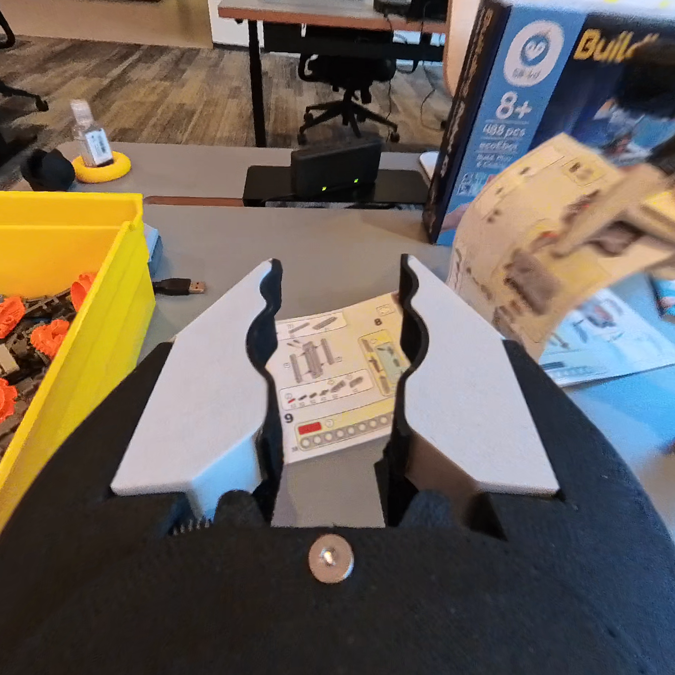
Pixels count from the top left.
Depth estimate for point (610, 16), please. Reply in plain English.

The camera sees point (610, 16) at a depth of 257 millimeters.

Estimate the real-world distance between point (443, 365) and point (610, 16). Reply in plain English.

The real-world distance between point (443, 365) and point (610, 16) is approximately 352 millimeters.

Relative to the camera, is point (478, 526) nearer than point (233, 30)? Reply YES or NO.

YES.

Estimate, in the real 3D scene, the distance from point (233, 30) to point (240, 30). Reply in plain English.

The segment joining point (233, 30) and point (240, 30) has a length of 73 millimeters.

